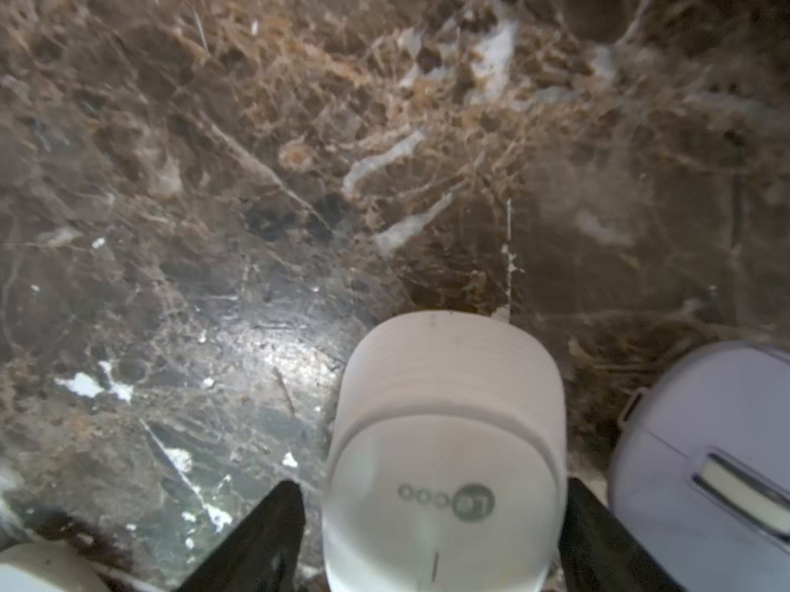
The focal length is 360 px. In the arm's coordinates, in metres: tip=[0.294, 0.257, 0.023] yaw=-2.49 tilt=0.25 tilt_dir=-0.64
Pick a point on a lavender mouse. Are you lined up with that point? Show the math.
Lavender mouse: at (769, 475)
Going straight down, the gripper lands at: (430, 500)
Gap right in the image ≈ 0.069 m
Gap up in the image ≈ 0.023 m
Image right, in the arm's axes = (cos(yaw), sin(yaw)) = (cos(-2.49), sin(-2.49)) = (-0.795, -0.606)
Image up, in the arm's axes = (-sin(yaw), cos(yaw)) = (0.606, -0.795)
Move = gap right × image right + gap up × image up = 0.069 × (-0.795, -0.606) + 0.023 × (0.606, -0.795) = (-0.041, -0.060) m
New position = tip + move = (0.294, 0.257) + (-0.041, -0.060) = (0.253, 0.197) m
Distance to move = √((-0.041)² + (-0.060)²) = 0.073 m
Lined up (within 0.02 m)? 0.073 ≥ 0.02, so no
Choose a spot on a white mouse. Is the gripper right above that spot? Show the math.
White mouse: at (445, 447)
Going straight down, the gripper lands at: (430, 500)
Gap right in the image ≈ 0.004 m
Gap up in the image ≈ 0.027 m
Image right, in the arm's axes = (cos(yaw), sin(yaw)) = (cos(-2.49), sin(-2.49)) = (-0.795, -0.606)
Image up, in the arm's axes = (-sin(yaw), cos(yaw)) = (0.606, -0.795)
Move = gap right × image right + gap up × image up = 0.004 × (-0.795, -0.606) + 0.027 × (0.606, -0.795) = (0.013, -0.024) m
New position = tip + move = (0.294, 0.257) + (0.013, -0.024) = (0.307, 0.233) m
Distance to move = √(0.013² + (-0.024)²) = 0.027 m
Lined up (within 0.02 m)? 0.027 ≥ 0.02, so no
